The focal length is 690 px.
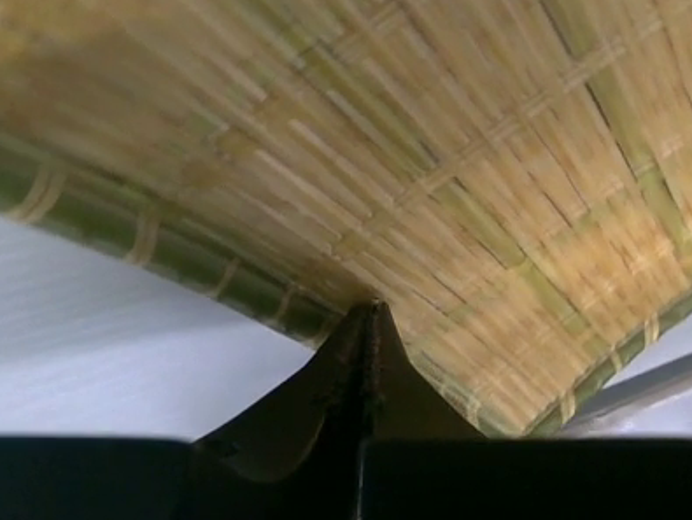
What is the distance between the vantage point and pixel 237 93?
0.104 m

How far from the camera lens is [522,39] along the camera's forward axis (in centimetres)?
11.4

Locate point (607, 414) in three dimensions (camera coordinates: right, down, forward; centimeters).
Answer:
(9.7, 5.7, 25.1)

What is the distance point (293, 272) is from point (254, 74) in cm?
4.5

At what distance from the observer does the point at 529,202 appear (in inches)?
5.76

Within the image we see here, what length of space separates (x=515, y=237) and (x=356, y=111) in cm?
5.7

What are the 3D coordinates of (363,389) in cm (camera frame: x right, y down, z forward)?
(0.3, 1.9, 10.0)

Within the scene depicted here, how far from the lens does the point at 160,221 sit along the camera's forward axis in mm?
115

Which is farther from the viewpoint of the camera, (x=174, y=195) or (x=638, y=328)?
(x=638, y=328)

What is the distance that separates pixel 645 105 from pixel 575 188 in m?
0.023

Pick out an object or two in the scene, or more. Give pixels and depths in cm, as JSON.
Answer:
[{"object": "mat", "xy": [445, 70], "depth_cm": 11.4}]

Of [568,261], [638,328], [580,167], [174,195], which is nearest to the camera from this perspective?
[174,195]

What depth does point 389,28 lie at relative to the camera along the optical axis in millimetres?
105

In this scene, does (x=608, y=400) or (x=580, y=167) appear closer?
(x=580, y=167)

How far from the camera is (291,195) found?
12.1 centimetres

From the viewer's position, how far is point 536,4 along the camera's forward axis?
11.0 centimetres

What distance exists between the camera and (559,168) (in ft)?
0.465
